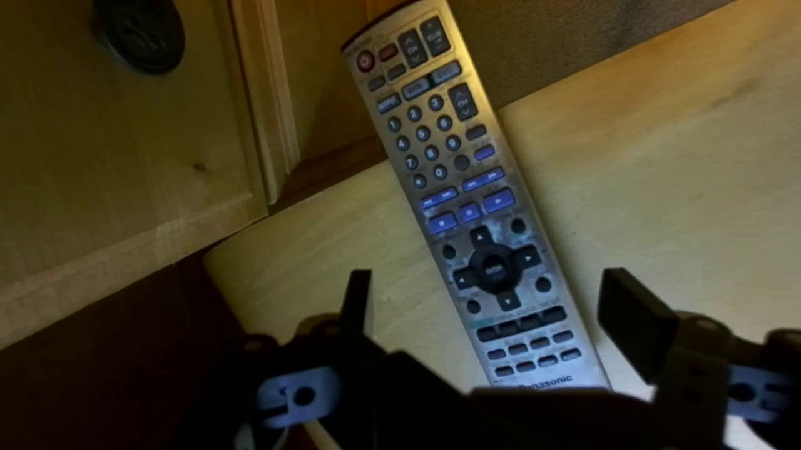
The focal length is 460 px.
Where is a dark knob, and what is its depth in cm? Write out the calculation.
Location: (141, 34)
Opposite edges: (103, 37), (184, 37)
Size in the image = 184 - 103 = 81 px
Actual size ≈ 3.0 cm
Distance = focal length * actual size / size in the image = 460 * 3.0 / 81 = 17.0 cm
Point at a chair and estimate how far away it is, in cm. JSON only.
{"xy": [676, 162], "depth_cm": 17.4}
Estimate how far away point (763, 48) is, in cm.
15.6
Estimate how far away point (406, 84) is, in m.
0.19
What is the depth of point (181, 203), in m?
0.20
